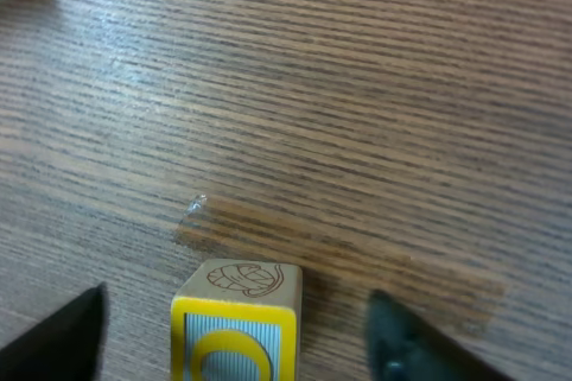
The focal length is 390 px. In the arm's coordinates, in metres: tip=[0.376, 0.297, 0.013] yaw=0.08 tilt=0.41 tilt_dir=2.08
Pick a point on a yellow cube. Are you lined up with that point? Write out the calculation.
Yellow cube: pixel (235, 304)
Where the gripper would land: (235, 307)
Gap right in the image ≈ 0.001 m
Gap up in the image ≈ 0.004 m
Image right, in the arm's axes = (cos(yaw), sin(yaw)) = (cos(0.08), sin(0.08)) = (0.997, 0.080)
Image up, in the arm's axes = (-sin(yaw), cos(yaw)) = (-0.080, 0.997)
Move = gap right · image right + gap up · image up = 0.001 · (0.997, 0.080) + 0.004 · (-0.080, 0.997) = (0.001, 0.004) m
New position = tip + move = (0.376, 0.297) + (0.001, 0.004) = (0.377, 0.301) m
Length of the move = √(0.001² + 0.004²) = 0.004 m
Lined up (within 0.02 m)? 0.004 < 0.02, so yes
